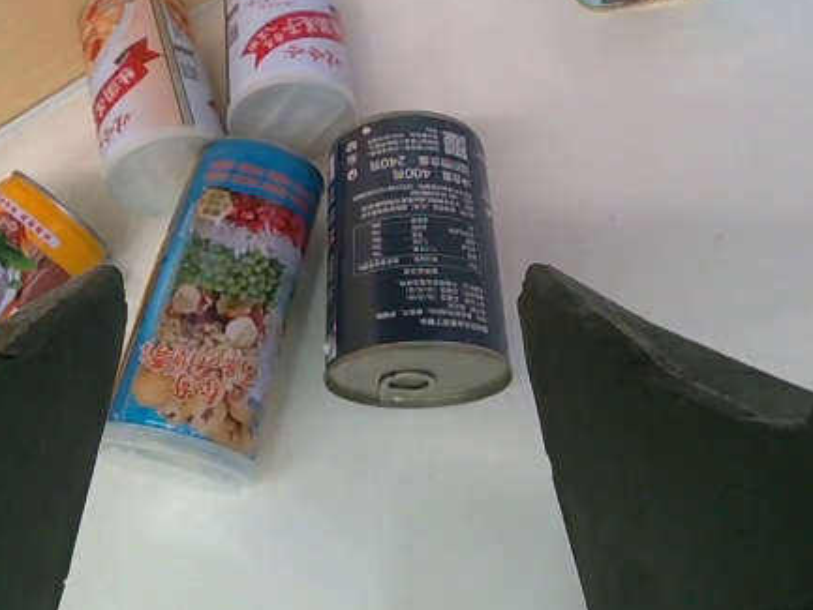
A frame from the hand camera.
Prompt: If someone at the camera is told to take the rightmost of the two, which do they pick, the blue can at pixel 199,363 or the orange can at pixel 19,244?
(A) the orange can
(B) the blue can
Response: B

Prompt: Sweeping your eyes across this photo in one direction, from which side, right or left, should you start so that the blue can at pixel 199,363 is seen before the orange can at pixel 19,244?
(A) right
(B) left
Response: A

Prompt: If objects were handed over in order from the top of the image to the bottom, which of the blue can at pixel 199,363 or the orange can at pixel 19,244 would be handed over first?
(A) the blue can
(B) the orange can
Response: B

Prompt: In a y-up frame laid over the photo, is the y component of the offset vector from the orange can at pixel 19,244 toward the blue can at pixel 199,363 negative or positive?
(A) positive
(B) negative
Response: B

